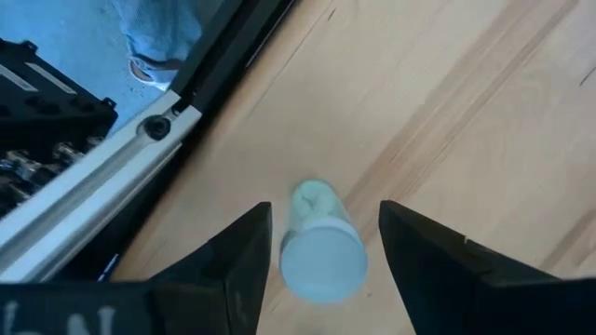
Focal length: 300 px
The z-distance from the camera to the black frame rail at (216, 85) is 14.2 centimeters.
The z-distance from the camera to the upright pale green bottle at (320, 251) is 8.8 centimeters.
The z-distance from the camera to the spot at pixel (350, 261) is 8.9 centimeters.
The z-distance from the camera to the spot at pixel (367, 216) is 15.6 centimeters.
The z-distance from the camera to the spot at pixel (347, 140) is 14.9 centimeters.
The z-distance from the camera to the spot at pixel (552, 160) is 14.7 centimeters.
